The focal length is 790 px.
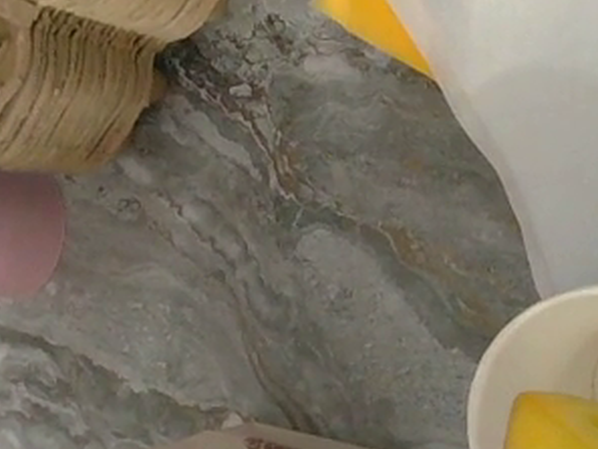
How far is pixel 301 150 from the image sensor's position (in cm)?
46.2

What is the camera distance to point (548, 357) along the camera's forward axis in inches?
10.61

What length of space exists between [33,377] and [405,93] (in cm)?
34.0

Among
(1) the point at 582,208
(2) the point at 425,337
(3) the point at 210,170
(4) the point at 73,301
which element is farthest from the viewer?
(4) the point at 73,301

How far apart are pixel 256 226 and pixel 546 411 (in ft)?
1.28

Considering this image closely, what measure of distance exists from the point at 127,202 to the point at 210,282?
87 mm

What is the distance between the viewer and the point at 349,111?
1.466ft

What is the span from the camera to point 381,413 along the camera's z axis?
433 millimetres

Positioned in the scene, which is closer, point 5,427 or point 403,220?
point 403,220

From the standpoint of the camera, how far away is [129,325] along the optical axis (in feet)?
1.72

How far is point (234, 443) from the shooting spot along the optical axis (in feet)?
1.36

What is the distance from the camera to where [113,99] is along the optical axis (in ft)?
1.48

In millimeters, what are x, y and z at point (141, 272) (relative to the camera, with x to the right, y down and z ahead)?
(-105, 32, 520)

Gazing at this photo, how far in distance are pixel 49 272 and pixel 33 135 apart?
16.1 centimetres

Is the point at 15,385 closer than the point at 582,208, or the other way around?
the point at 582,208

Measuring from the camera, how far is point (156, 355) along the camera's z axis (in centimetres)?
51.1

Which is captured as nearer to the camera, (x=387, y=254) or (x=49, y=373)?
(x=387, y=254)

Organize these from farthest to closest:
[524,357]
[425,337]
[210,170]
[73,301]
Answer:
[73,301], [210,170], [425,337], [524,357]

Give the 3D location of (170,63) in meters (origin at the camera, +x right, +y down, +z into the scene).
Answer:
(-0.087, -0.108, 0.514)

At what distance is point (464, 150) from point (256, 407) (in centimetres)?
19.1

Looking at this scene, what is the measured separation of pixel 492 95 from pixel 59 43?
222 millimetres

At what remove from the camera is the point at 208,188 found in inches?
19.50

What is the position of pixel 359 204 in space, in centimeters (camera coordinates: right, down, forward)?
(3.2, -1.2, 44.2)
